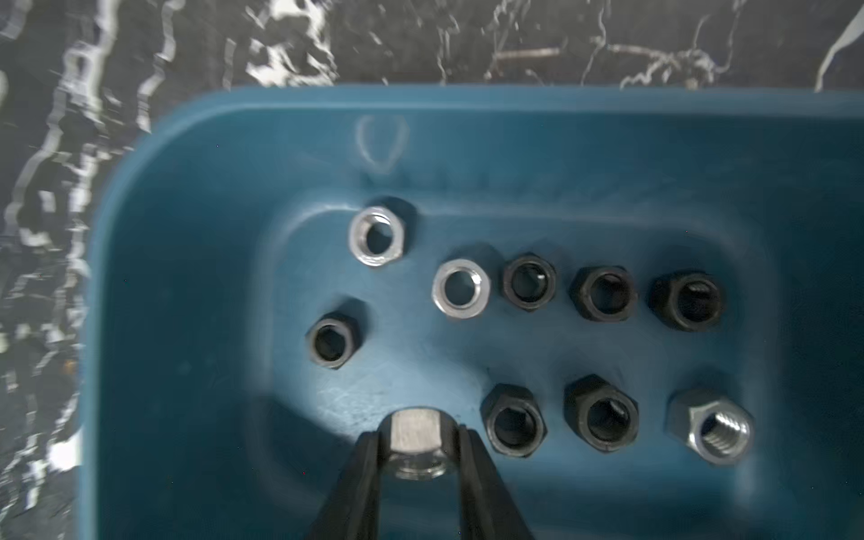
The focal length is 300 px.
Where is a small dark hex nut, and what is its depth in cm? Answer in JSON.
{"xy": [601, 413], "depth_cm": 12.9}
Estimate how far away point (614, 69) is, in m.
0.13
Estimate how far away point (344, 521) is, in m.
0.06
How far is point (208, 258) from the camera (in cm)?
11.6
